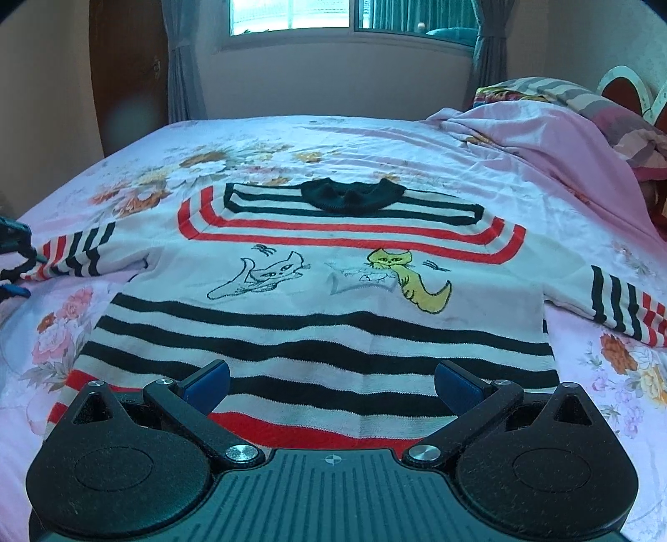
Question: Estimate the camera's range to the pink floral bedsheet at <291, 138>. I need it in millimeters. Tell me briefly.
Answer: About 803 mm from the camera.

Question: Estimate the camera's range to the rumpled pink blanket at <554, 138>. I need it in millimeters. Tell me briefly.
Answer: About 545 mm from the camera.

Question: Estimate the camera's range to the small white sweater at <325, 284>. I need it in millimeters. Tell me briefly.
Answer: About 301 mm from the camera.

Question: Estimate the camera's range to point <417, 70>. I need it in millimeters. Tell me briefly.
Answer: About 1481 mm from the camera.

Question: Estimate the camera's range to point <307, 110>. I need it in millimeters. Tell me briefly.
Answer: About 1714 mm from the camera.

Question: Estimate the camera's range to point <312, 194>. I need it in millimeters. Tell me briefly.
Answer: About 471 mm from the camera.

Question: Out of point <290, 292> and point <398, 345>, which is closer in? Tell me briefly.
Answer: Point <398, 345> sits closer.

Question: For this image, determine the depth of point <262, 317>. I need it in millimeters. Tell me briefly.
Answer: I'd estimate 273 mm.

